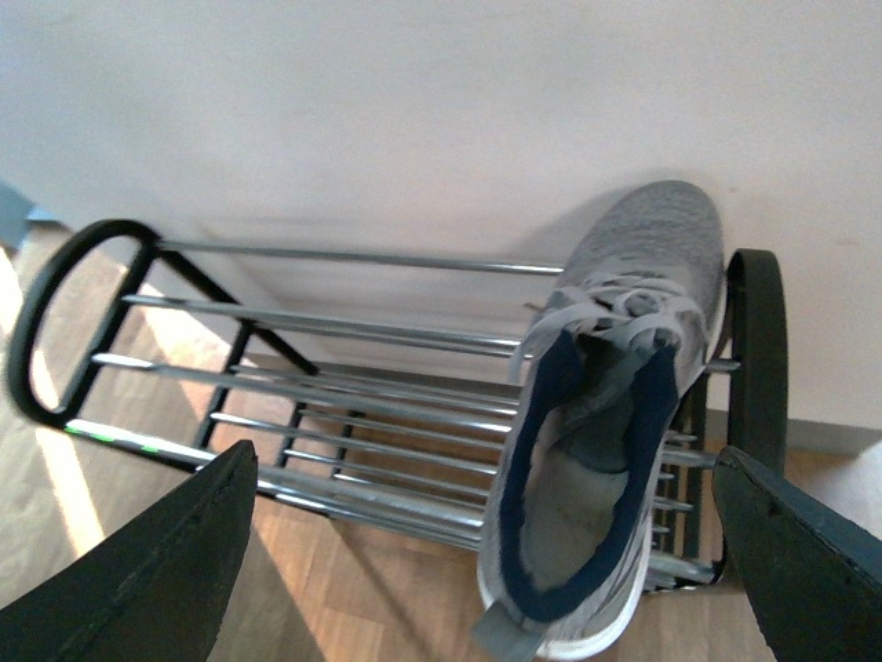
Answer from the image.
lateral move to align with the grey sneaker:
right by 7.2 cm
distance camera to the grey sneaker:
25.2 cm
